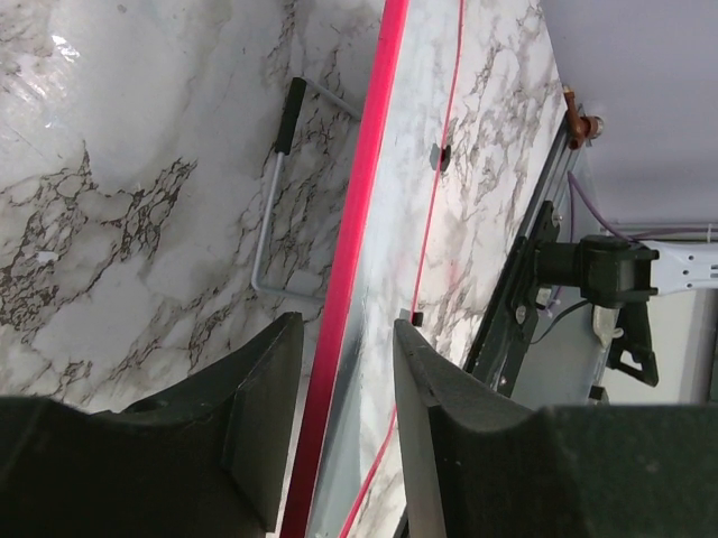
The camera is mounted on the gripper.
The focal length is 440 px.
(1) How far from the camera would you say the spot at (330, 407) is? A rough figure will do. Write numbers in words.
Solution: one hundred fourteen millimetres
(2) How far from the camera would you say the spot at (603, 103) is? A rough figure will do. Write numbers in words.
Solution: seven hundred seventeen millimetres
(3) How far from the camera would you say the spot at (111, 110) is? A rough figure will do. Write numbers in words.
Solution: two hundred twenty-one millimetres
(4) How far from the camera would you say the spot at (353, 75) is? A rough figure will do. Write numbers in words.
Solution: three hundred forty-seven millimetres
